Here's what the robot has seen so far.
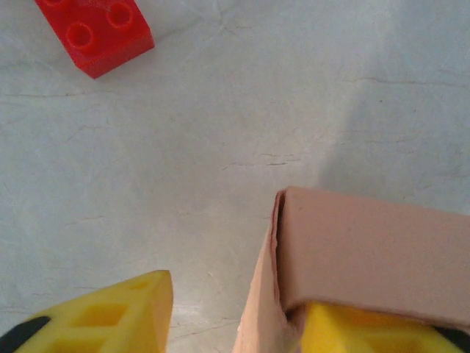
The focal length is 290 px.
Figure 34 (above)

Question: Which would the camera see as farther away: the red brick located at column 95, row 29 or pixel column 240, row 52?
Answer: Pixel column 240, row 52.

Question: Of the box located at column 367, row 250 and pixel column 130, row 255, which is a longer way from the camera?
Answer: Pixel column 130, row 255.

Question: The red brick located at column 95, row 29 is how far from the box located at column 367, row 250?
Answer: 118 millimeters.

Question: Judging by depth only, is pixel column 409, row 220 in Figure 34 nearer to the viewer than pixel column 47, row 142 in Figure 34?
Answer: Yep.

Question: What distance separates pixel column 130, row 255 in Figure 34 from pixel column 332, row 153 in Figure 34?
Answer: 113 millimeters.

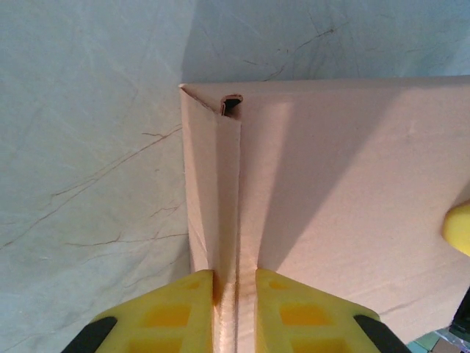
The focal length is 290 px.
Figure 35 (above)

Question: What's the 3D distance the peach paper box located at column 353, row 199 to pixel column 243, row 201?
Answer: 44 millimeters.

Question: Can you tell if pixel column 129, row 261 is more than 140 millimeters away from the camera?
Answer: Nope.

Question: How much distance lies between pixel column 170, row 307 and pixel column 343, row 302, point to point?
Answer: 42 millimeters.

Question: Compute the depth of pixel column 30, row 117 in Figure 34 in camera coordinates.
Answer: 125 millimeters.

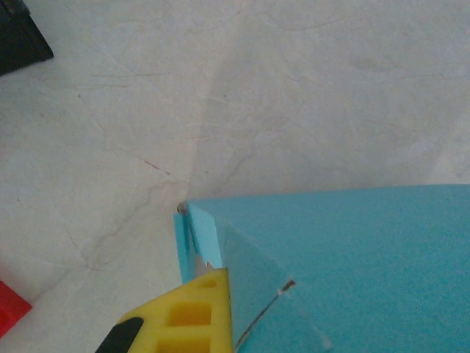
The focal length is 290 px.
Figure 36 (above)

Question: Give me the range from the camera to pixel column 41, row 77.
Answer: 165 millimeters.

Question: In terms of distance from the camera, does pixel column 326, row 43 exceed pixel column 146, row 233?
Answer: Yep.

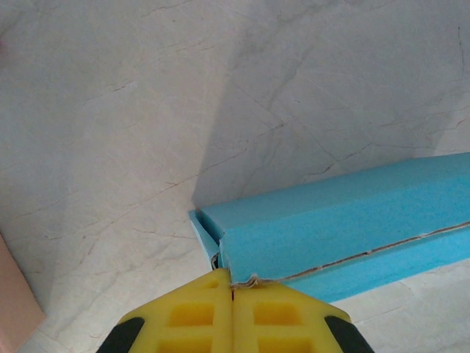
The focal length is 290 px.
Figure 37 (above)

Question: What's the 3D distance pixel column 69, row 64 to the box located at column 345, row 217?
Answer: 204 millimeters.

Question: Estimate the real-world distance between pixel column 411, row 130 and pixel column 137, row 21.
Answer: 244 millimeters.

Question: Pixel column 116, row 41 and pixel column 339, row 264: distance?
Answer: 205 millimeters.

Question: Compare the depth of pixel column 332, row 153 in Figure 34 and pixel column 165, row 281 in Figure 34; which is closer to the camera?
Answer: Pixel column 165, row 281 in Figure 34.

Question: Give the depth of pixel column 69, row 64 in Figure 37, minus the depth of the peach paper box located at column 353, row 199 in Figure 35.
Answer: 98 millimeters.

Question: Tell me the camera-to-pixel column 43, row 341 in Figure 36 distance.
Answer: 153 millimeters.

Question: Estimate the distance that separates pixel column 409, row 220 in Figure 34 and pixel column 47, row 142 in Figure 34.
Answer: 143 millimeters.

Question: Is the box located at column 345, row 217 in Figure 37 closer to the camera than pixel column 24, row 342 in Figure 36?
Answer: Yep.

